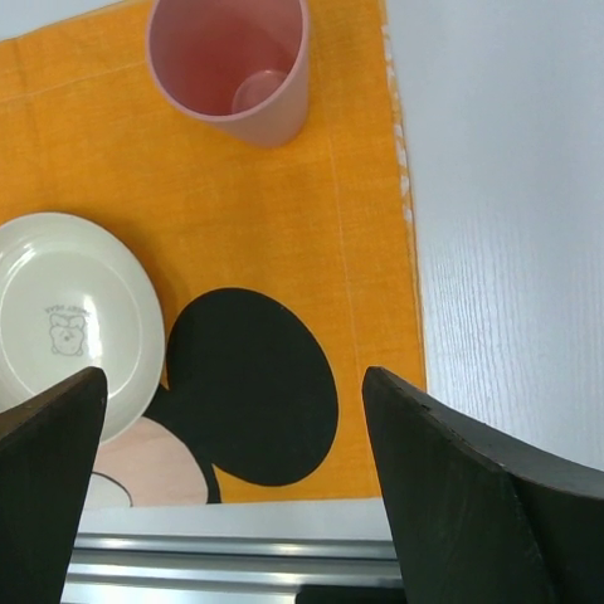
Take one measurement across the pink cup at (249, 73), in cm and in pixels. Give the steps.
Real span ~ 8.3 cm
Edge pixels: (152, 73), (307, 73)
Span in pixels = 307 - 152 = 155 px
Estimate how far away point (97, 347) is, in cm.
42.0
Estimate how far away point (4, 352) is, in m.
0.44
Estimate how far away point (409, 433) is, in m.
0.11
